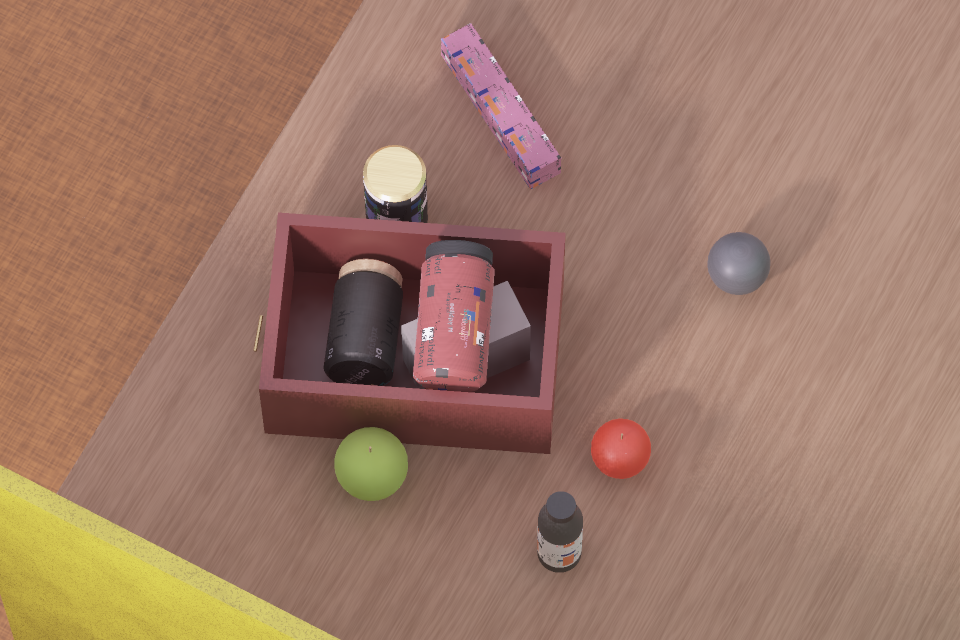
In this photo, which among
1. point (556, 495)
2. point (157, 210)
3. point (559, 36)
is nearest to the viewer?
point (556, 495)

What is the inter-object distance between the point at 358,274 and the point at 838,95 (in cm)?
57.6

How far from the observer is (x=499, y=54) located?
4.69 metres

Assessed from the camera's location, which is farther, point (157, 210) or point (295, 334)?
point (157, 210)

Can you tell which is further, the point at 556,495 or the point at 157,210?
the point at 157,210

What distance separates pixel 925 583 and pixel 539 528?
40.9 centimetres

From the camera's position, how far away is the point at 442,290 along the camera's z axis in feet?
14.45

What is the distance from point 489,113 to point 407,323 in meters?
0.29

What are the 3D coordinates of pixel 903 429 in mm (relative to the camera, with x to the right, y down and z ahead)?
(444, 115, 4513)

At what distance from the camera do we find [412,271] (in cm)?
456.2

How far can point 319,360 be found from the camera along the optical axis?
14.907 feet

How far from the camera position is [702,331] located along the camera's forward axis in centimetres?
455.9

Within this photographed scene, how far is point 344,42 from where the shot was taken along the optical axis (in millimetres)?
4698

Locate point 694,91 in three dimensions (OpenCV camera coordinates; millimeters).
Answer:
(233, -248, 4673)

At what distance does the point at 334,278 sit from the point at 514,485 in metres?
0.30

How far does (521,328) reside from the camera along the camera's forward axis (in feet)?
14.63

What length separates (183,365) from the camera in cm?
454.5
